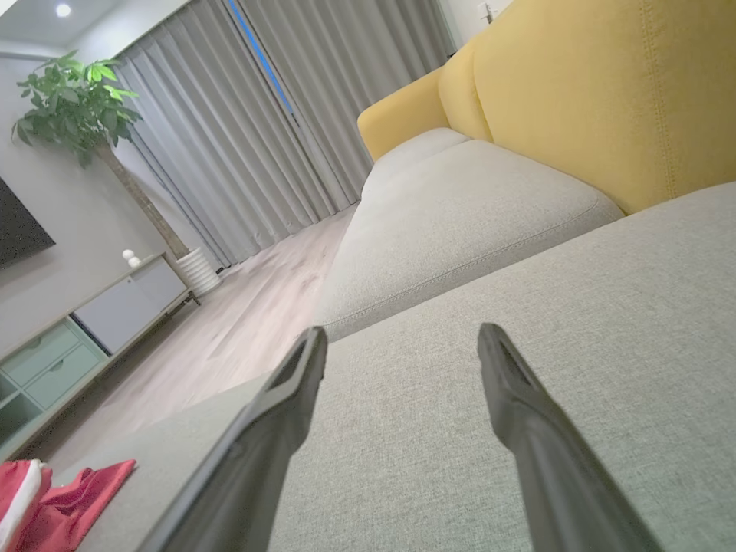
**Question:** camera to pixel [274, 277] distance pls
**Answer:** Around 268 cm

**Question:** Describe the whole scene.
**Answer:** The view looks along a sofa with light grey seat cushions and a yellow back, with two grey gripper fingers in the foreground and red and white fabric at the lower left. Beyond it are a pale wood floor, long grey curtains, a tall potted plant and a low cabinet with drawers. Part of a dark screen-like panel shows on the wall at the left.

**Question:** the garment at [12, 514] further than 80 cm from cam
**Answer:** No

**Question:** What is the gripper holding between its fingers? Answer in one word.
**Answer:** Nothing

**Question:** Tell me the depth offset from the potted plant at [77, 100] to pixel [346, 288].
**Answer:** Around -209 cm

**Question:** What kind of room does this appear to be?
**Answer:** It appears to be a living room.

